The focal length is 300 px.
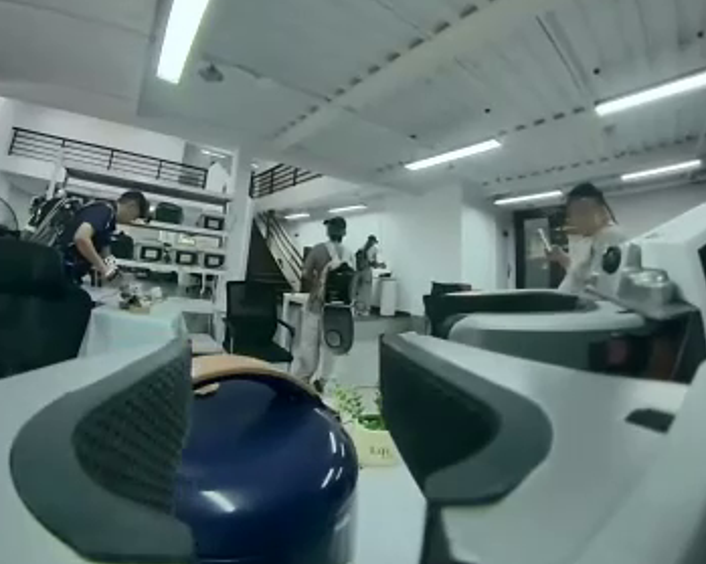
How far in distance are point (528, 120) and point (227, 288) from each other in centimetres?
362.1

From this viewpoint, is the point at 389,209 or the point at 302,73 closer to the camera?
the point at 302,73

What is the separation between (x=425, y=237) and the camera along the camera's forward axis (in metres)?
5.228

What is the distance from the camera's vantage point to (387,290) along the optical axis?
5683 millimetres

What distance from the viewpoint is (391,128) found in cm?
328.0

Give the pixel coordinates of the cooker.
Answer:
[268, 498]

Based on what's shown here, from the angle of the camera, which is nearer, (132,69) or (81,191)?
(132,69)

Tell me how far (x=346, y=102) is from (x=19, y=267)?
9.060 ft

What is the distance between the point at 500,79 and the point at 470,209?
2.858m

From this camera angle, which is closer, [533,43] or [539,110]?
[533,43]

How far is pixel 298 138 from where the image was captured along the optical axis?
10.753ft

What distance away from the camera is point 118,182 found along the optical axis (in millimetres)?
2366

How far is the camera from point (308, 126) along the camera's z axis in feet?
10.041

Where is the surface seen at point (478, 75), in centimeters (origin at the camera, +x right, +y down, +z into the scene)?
(118.0, -170.2, 222.6)

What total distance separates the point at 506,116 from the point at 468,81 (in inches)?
34.15

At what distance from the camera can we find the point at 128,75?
1878 mm

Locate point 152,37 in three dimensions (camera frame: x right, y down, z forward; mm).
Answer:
(-1458, -1767, 1452)

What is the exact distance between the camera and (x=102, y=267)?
1.486 meters
